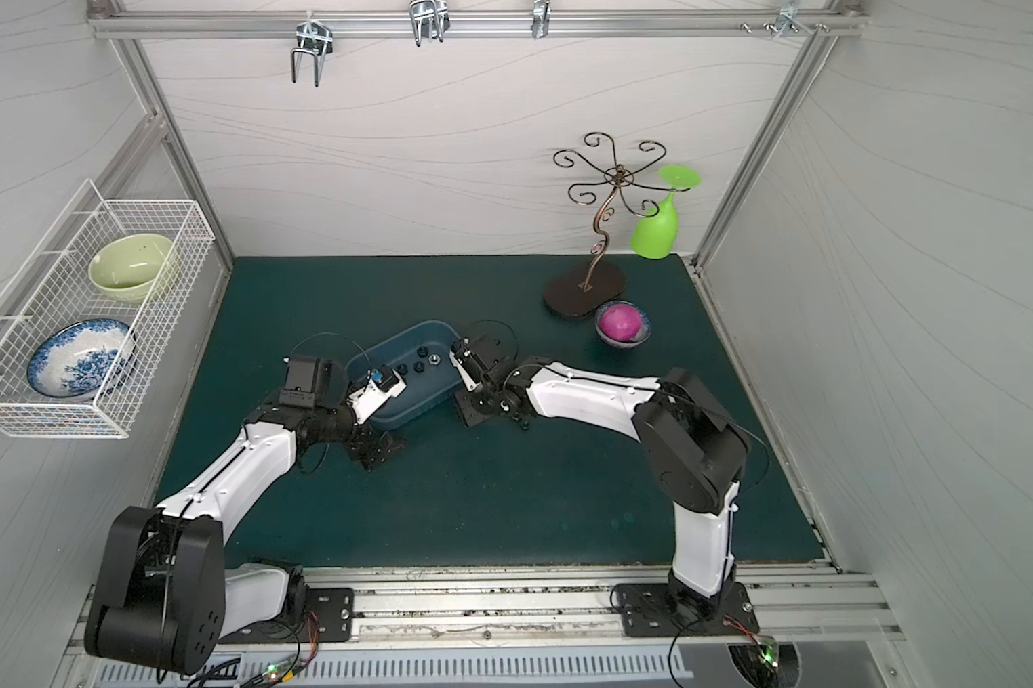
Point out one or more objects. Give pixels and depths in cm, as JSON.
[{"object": "green plastic goblet", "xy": [653, 238], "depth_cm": 97.3}, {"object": "dark metal jewelry stand", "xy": [577, 296], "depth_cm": 115.9}, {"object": "metal double hook", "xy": [313, 36], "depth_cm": 79.5}, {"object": "blue white patterned bowl", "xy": [79, 360], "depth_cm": 65.4}, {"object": "metal hook", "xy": [787, 17], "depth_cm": 78.0}, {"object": "small metal hook", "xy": [540, 24], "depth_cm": 79.3}]
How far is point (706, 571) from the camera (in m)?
0.614
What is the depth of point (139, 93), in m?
0.905
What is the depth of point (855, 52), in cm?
81.8
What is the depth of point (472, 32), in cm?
80.0
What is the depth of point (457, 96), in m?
0.931
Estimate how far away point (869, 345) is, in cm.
78.4
